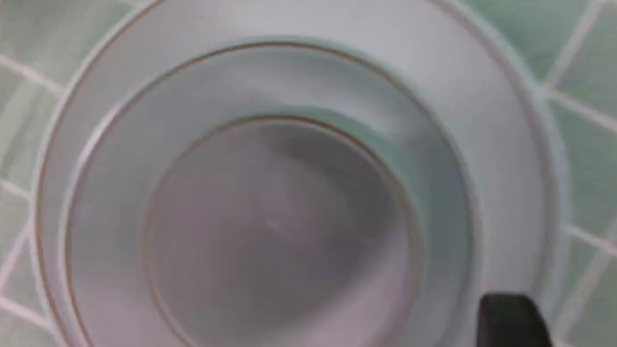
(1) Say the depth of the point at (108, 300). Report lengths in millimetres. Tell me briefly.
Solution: Estimated at 256 mm.
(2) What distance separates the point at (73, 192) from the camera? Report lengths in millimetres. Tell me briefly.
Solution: It's roughly 252 mm from the lens.
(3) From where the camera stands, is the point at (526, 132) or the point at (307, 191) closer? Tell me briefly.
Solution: The point at (307, 191), by the look of it.
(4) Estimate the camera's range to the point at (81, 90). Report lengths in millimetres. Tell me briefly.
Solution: That's 278 mm.
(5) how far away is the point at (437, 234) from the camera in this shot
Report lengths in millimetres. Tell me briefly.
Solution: Around 248 mm.
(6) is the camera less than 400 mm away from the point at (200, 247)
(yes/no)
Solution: Yes
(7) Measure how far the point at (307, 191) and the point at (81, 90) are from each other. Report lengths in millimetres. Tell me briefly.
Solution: Roughly 102 mm in a straight line.
